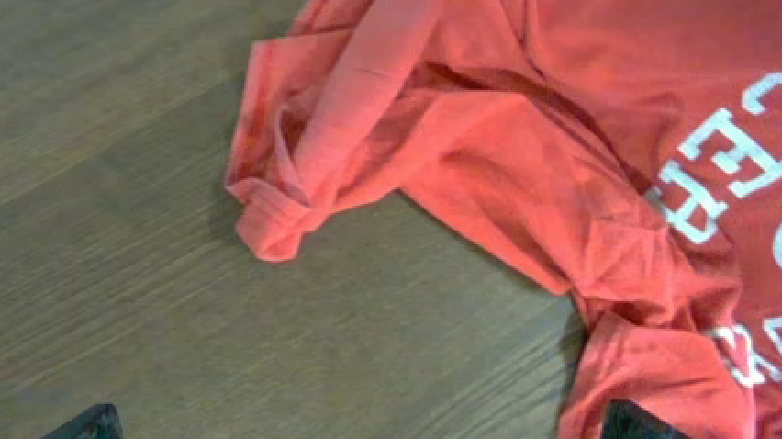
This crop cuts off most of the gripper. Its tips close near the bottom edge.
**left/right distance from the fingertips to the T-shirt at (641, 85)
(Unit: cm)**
right: 14.9cm

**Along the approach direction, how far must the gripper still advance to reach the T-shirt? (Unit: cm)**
25.3cm

